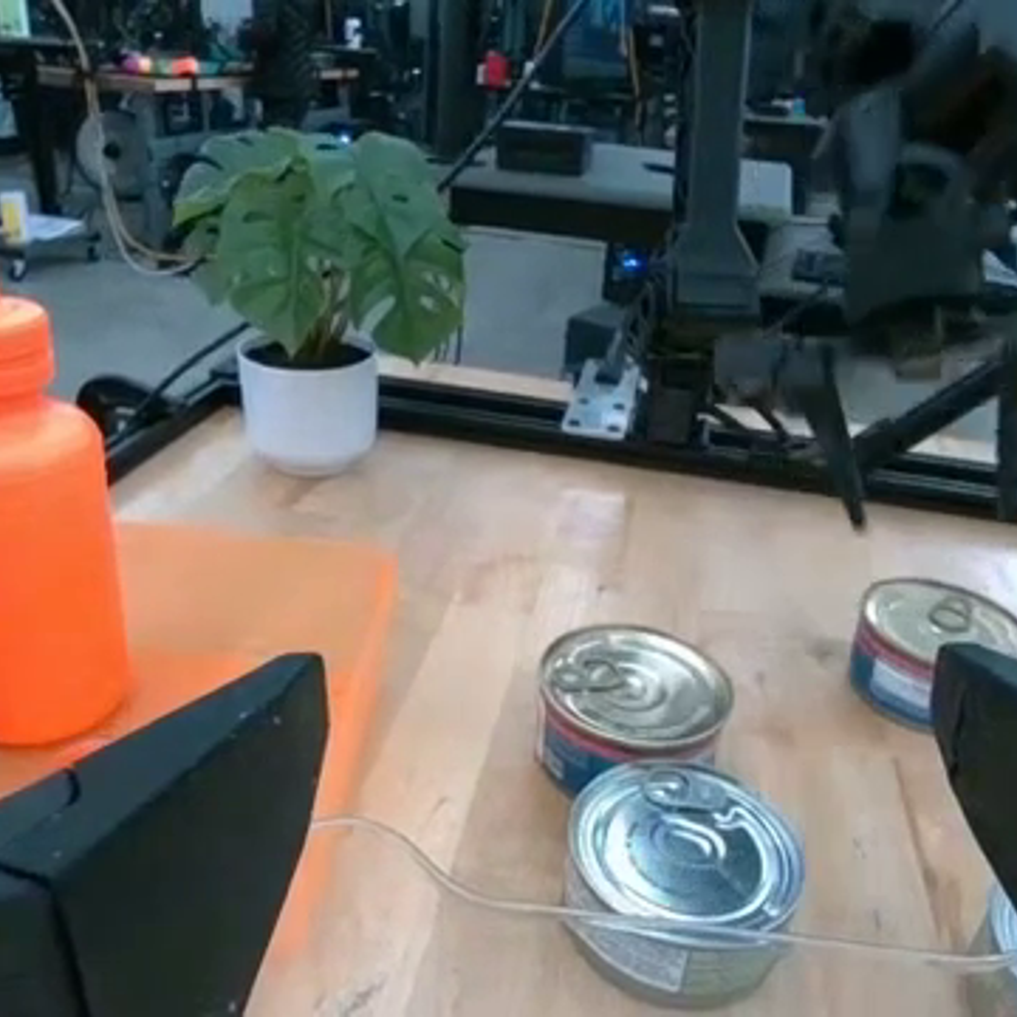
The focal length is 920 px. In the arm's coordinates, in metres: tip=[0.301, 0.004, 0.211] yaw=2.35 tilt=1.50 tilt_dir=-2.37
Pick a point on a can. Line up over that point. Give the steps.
Can: at (687, 851)
Where the gripper would land: below the picture
Offset right in the picture ≈ 0.062 m
Offset up in the picture ≈ 0.159 m
Picture right, in the arm's axes = (cos(yaw), sin(yaw)) = (cos(2.35), sin(2.35)) = (-0.703, 0.711)
Picture up, in the arm's axes = (-sin(yaw), cos(yaw)) = (-0.711, -0.703)
Move = offset right × picture right + offset up × picture up = 0.062 × (-0.703, 0.711) + 0.159 × (-0.711, -0.703) = (-0.157, -0.068) m
New position = tip + move = (0.301, 0.004) + (-0.157, -0.068) = (0.144, -0.064) m
Distance to move = √((-0.157)² + (-0.068)²) = 0.171 m
Lined up before the move (within 0.02 m)? 0.171 ≥ 0.02, so no
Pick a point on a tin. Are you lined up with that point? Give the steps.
Tin: at (919, 611)
Where the gripper would land: below the picture
Offset right in the picture ≈ 0.204 m
Offset up in the picture ≈ 0.322 m
Picture right, in the arm's axes = (cos(yaw), sin(yaw)) = (cos(2.35), sin(2.35)) = (-0.703, 0.711)
Picture up, in the arm's axes = (-sin(yaw), cos(yaw)) = (-0.711, -0.703)
Move = offset right × picture right + offset up × picture up = 0.204 × (-0.703, 0.711) + 0.322 × (-0.711, -0.703) = (-0.372, -0.081) m
New position = tip + move = (0.301, 0.004) + (-0.372, -0.081) = (-0.071, -0.077) m
Distance to move = √((-0.372)² + (-0.081)²) = 0.381 m
Lined up (within 0.02 m)? 0.381 ≥ 0.02, so no
